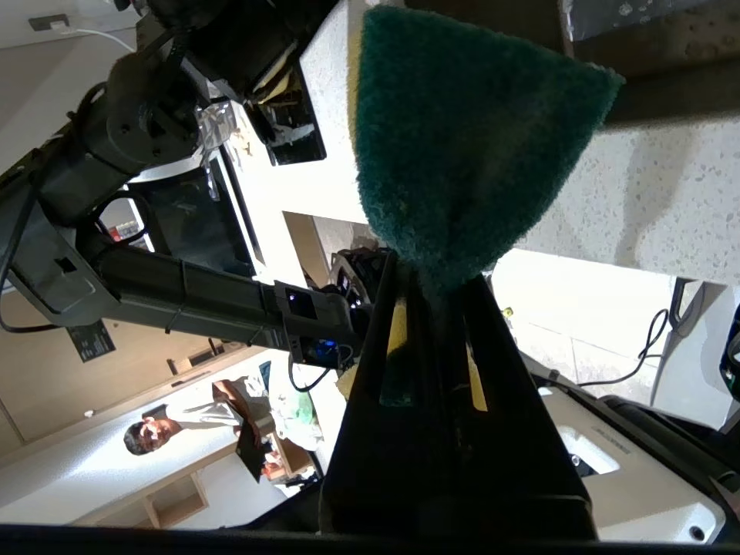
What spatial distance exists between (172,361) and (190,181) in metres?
2.280

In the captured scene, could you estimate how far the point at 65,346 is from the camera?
2.980 m

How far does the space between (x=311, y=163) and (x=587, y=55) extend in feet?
1.515

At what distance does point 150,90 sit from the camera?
33.8 centimetres

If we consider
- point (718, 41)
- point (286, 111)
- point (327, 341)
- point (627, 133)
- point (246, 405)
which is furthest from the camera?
point (246, 405)

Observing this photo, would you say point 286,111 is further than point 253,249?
No

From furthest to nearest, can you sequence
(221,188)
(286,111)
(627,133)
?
(221,188), (286,111), (627,133)

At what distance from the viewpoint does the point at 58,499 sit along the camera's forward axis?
110.79 inches

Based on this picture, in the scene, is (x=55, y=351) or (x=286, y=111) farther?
(x=55, y=351)

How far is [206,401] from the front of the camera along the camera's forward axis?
299.6 cm

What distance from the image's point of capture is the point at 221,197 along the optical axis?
4.551 ft

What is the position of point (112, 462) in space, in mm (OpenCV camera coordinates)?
(-1517, 1093, 2931)

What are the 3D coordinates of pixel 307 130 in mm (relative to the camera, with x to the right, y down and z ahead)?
(-103, -239, 810)

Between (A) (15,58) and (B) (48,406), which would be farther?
(B) (48,406)

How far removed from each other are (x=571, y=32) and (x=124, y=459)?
3.240 metres

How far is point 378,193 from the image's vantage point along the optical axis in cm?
9.7

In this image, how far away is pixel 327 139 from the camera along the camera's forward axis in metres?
0.752

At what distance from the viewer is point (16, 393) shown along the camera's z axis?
2.905 m

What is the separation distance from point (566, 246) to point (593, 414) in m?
0.207

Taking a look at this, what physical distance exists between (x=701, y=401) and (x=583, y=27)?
2.786ft

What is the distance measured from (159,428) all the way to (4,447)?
2.960 feet

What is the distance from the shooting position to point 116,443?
9.645ft

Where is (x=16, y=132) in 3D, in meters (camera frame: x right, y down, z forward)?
(-1.109, -0.456, 1.567)
